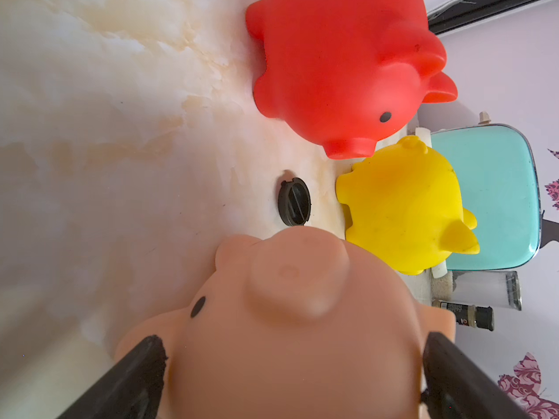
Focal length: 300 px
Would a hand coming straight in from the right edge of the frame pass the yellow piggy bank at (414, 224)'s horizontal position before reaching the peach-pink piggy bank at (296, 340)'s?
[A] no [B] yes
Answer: [B]
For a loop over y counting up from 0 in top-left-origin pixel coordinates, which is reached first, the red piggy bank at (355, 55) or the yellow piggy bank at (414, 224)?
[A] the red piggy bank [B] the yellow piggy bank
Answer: [A]
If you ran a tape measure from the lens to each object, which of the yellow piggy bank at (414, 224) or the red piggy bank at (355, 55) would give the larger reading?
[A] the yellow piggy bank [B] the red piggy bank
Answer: [A]
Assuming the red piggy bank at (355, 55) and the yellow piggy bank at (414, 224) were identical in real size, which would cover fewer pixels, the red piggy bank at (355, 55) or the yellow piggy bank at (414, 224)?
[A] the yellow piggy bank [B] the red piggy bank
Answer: [A]
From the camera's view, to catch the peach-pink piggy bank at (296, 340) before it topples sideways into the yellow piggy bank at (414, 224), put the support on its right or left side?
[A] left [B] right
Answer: [B]
